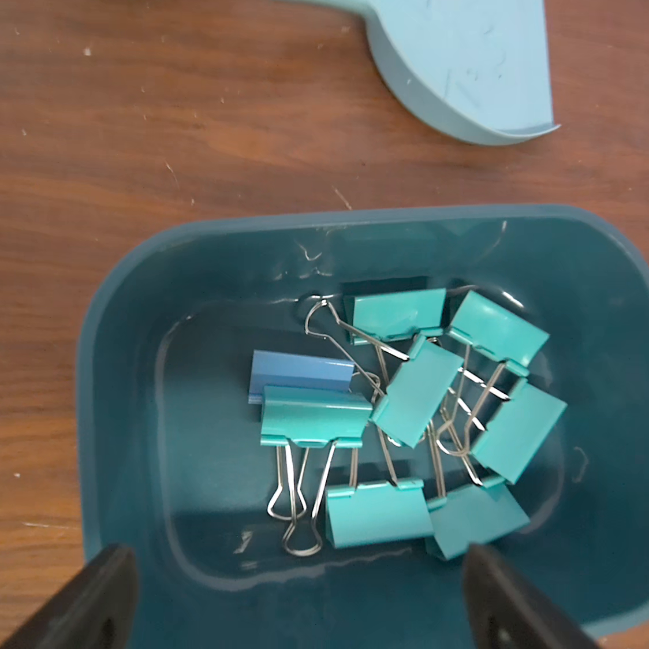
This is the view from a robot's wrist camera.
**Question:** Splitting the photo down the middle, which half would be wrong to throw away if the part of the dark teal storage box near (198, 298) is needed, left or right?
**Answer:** Left.

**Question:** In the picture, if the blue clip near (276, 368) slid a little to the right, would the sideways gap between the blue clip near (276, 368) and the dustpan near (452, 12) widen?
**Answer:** No.

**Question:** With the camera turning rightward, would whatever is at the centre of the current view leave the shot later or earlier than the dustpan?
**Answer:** Earlier.

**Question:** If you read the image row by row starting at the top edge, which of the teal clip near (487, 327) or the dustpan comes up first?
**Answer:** The dustpan.

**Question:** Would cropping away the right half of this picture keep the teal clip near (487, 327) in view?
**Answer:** No.

